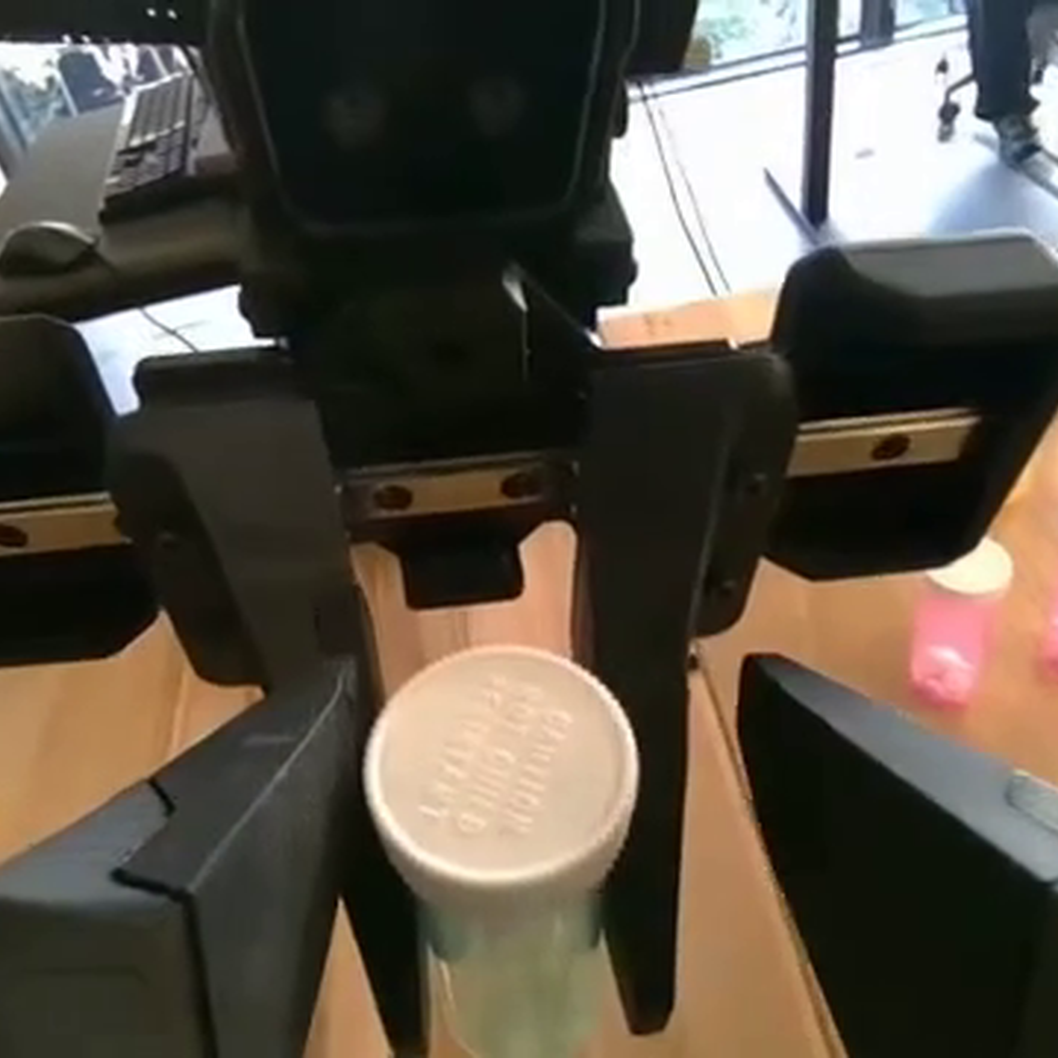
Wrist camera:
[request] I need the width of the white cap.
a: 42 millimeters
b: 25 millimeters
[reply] b
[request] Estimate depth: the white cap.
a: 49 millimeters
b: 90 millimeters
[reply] b
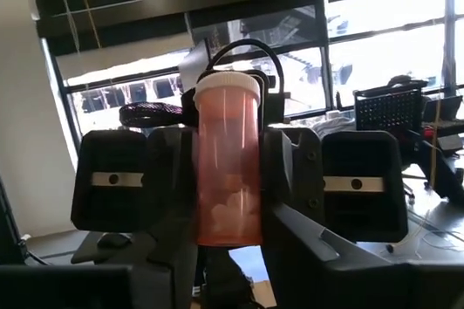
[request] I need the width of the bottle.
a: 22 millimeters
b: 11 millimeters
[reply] a
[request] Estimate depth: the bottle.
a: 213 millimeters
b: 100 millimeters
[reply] b
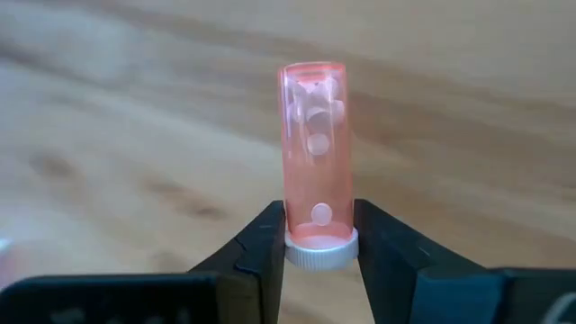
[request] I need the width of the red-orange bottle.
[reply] 22 millimeters.
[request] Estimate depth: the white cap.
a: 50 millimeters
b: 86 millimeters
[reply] b
